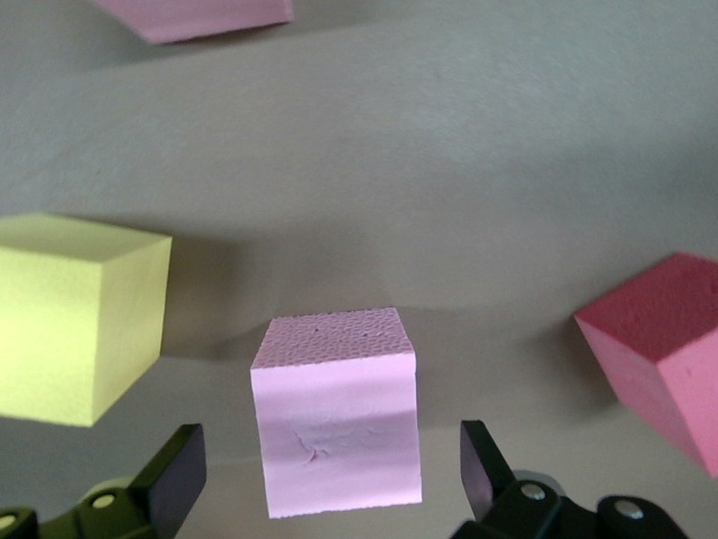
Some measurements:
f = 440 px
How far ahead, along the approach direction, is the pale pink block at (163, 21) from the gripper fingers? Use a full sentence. The fingertips would come level with the pale pink block at (163, 21) after a forward move of 0.015 m.
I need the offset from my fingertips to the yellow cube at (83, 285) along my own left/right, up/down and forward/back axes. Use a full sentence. Getting the fingertips onto the yellow cube at (83, 285) requires moving 0.080 m to the left, 0.057 m up and 0.017 m back.
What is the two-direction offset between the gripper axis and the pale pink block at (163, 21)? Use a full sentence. The gripper should go 0.063 m to the left and 0.152 m up.
